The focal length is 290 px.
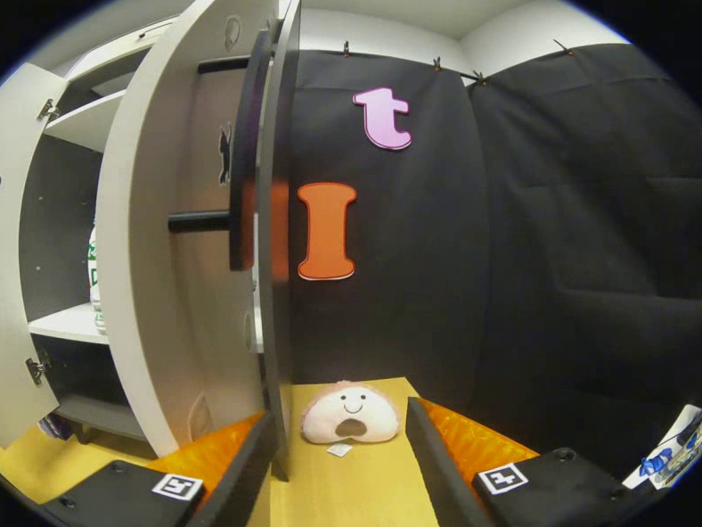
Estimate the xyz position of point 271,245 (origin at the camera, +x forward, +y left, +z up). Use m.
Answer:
(0.333, 0.096, 0.025)

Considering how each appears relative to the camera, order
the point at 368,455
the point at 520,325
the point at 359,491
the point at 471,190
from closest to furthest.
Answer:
the point at 359,491 → the point at 368,455 → the point at 520,325 → the point at 471,190

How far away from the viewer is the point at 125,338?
7.6 cm

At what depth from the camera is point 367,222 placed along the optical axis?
2.863ft

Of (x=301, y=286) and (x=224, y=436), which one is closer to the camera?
(x=224, y=436)

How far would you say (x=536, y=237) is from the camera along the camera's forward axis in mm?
763

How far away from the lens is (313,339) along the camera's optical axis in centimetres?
86.0

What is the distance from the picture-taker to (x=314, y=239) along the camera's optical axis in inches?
33.12

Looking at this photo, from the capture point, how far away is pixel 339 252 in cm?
85.9

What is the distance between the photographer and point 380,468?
1.431 ft

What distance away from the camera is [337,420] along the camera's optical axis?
517mm

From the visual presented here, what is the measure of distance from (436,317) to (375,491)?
655mm

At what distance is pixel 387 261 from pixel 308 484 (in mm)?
724

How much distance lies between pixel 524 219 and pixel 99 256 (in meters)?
1.002

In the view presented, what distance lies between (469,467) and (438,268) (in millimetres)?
875

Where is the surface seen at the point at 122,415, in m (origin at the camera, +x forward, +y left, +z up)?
(0.323, 0.425, -0.309)

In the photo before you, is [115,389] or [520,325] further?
[520,325]
